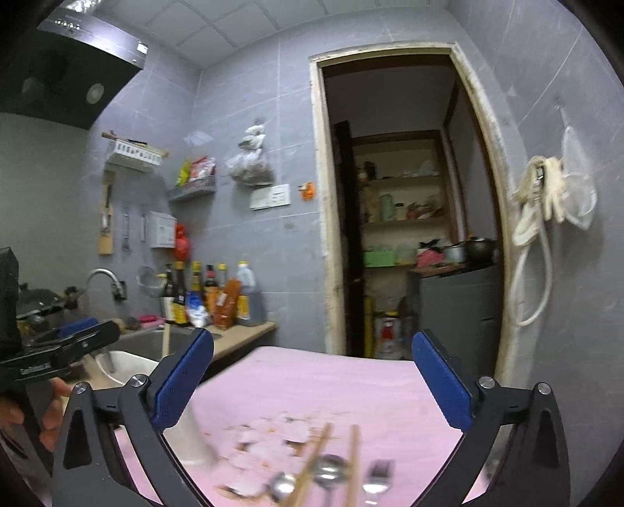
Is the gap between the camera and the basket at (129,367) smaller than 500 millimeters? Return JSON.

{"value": true}

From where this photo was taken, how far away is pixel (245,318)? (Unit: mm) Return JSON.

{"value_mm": 876}

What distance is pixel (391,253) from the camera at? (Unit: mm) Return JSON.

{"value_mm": 1895}

